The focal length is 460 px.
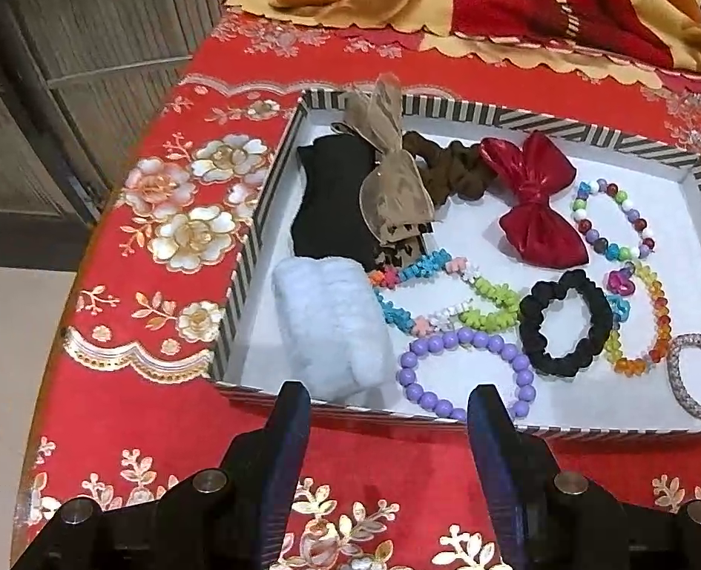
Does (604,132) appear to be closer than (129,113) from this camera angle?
Yes

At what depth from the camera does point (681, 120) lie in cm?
36.3

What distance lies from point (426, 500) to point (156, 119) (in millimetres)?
357

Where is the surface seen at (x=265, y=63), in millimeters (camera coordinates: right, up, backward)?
(-87, 218, -411)

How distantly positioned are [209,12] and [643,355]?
0.861 meters

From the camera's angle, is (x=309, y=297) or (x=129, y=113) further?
(x=129, y=113)

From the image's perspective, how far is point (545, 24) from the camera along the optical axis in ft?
1.341

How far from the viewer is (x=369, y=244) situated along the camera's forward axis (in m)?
0.263

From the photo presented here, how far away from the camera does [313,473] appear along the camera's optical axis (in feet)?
0.745

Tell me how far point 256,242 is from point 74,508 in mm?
212

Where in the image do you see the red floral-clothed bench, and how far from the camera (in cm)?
(110, 457), 23.2 cm

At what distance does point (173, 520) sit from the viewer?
69 millimetres

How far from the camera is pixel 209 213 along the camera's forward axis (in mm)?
315

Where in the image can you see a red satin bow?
(536, 212)

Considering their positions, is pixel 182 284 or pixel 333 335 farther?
pixel 182 284

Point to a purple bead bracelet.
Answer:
(462, 371)

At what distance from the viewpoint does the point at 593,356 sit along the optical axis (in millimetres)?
246

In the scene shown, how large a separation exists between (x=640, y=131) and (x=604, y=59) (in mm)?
119

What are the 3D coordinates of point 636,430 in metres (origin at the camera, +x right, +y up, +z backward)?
(0.142, -0.074, -0.188)

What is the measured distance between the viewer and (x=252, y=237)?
262mm
